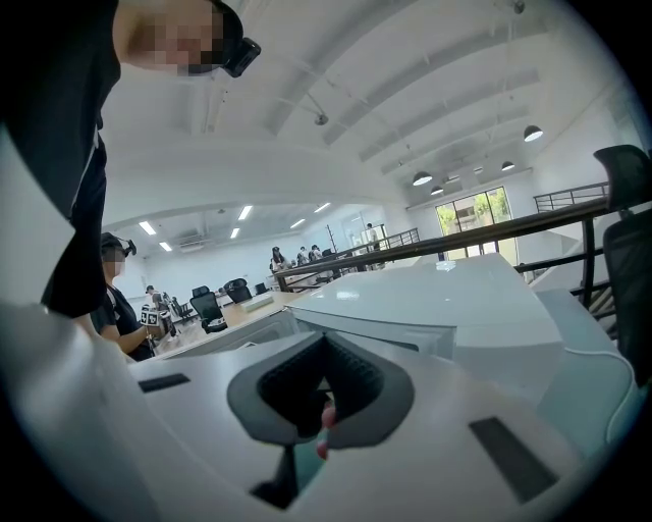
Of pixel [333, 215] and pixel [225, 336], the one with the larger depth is pixel [333, 215].
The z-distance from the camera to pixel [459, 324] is 0.12 m.
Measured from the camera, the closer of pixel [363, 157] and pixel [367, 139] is pixel [367, 139].
